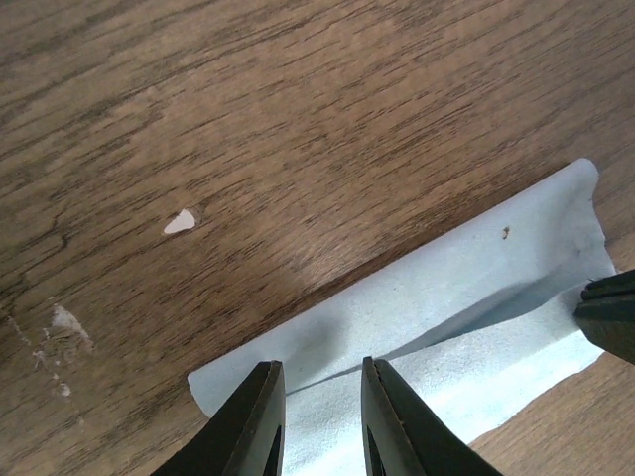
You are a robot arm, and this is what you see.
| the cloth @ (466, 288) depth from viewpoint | 11.8 cm |
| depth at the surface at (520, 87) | 11.9 cm |
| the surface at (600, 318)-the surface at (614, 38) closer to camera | the surface at (600, 318) |
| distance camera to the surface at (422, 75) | 11.1 cm |
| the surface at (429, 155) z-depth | 11.4 cm |
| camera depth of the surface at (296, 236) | 10.7 cm |
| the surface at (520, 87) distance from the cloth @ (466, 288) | 6.4 cm |
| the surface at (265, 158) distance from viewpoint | 10.3 cm |
